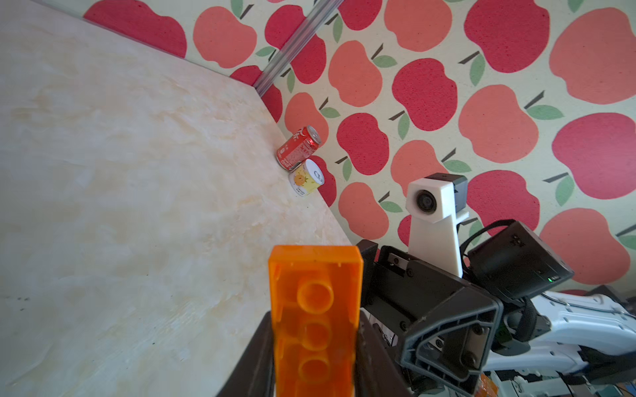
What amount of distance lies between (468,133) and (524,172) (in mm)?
156

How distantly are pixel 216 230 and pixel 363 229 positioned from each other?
19.93 inches

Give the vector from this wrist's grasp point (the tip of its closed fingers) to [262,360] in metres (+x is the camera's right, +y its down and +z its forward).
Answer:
(-0.016, -0.003, -0.027)

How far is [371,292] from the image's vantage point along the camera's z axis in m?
0.226

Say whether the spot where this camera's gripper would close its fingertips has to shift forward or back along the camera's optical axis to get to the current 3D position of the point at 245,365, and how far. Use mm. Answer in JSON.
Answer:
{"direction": "back", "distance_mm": 30}

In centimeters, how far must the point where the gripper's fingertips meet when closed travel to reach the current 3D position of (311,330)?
1.7

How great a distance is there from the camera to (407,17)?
1.981 ft

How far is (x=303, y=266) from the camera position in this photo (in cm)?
7.6

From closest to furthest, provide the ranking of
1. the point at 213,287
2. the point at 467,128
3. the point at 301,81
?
the point at 213,287 < the point at 467,128 < the point at 301,81

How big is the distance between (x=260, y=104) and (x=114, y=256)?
57.6cm

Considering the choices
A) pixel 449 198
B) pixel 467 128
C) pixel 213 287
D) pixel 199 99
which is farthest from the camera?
pixel 467 128

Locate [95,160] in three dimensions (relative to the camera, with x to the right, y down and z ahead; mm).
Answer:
(-254, -37, 258)

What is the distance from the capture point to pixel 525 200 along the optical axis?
55.3cm

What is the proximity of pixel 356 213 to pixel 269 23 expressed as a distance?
22.98 inches

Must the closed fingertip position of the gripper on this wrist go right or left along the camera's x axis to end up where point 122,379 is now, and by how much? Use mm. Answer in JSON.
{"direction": "left", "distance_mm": 162}

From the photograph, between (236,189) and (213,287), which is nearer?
(213,287)

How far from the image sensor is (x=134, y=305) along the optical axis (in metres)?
0.218

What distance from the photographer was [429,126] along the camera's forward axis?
0.617m

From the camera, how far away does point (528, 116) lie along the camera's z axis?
1.731ft

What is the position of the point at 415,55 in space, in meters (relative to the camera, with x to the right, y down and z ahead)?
(0.278, -0.355, 0.608)

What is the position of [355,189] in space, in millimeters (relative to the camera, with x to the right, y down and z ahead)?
(135, -14, 725)

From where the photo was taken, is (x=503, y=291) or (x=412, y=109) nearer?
(x=503, y=291)

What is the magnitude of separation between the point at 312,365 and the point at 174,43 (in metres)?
0.649

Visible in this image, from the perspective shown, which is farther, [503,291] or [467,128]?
[467,128]

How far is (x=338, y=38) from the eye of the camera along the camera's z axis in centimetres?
68.2

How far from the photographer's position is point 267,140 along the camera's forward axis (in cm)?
61.7

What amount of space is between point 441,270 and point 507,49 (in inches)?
24.52
